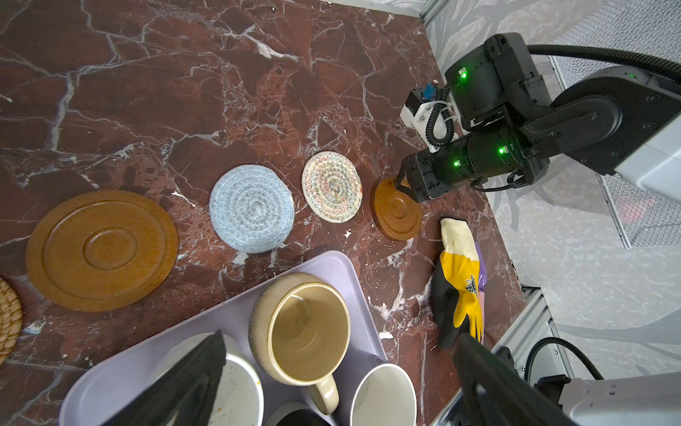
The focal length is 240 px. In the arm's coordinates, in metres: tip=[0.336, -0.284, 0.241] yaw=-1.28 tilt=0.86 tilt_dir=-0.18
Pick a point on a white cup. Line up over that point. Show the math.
White cup: pixel (239, 400)
Going straight down, the gripper lands at: (260, 313)
Offset right in the picture ≈ -0.012 m
Offset up in the picture ≈ -0.063 m
Picture right, in the arm's axes = (cos(yaw), sin(yaw)) = (cos(-1.28), sin(-1.28)) = (0.287, -0.958)
Picture up, in the arm's axes = (-sin(yaw), cos(yaw)) = (0.958, 0.287)
Move = offset right · picture right + offset up · picture up = -0.012 · (0.287, -0.958) + (-0.063) · (0.958, 0.287) = (-0.064, -0.007) m
New position = tip + move = (0.336, -0.284) + (-0.064, -0.007) = (0.272, -0.291) m
Distance to move = √((-0.064)² + (-0.007)²) = 0.064 m
Lined up already (within 0.02 m)? 0.064 ≥ 0.02, so no
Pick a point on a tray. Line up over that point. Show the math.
Tray: pixel (117, 379)
Going straight down, the gripper lands at: (260, 313)
Offset right in the picture ≈ -0.110 m
Offset up in the picture ≈ -0.054 m
Picture right, in the arm's axes = (cos(yaw), sin(yaw)) = (cos(-1.28), sin(-1.28)) = (0.287, -0.958)
Picture up, in the arm's axes = (-sin(yaw), cos(yaw)) = (0.958, 0.287)
Move = offset right · picture right + offset up · picture up = -0.110 · (0.287, -0.958) + (-0.054) · (0.958, 0.287) = (-0.083, 0.090) m
New position = tip + move = (0.336, -0.284) + (-0.083, 0.090) = (0.253, -0.194) m
Distance to move = √((-0.083)² + 0.090²) = 0.122 m
Lined up already (within 0.02 m)? 0.122 ≥ 0.02, so no
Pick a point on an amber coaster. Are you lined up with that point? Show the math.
Amber coaster: pixel (103, 244)
Going straight down, the gripper lands at: (260, 313)
Offset right in the picture ≈ -0.141 m
Offset up in the picture ≈ 0.061 m
Picture right, in the arm's axes = (cos(yaw), sin(yaw)) = (cos(-1.28), sin(-1.28)) = (0.287, -0.958)
Picture up, in the arm's axes = (-sin(yaw), cos(yaw)) = (0.958, 0.287)
Move = offset right · picture right + offset up · picture up = -0.141 · (0.287, -0.958) + 0.061 · (0.958, 0.287) = (0.018, 0.153) m
New position = tip + move = (0.336, -0.284) + (0.018, 0.153) = (0.354, -0.131) m
Distance to move = √(0.018² + 0.153²) = 0.154 m
Lined up (within 0.02 m)? 0.154 ≥ 0.02, so no
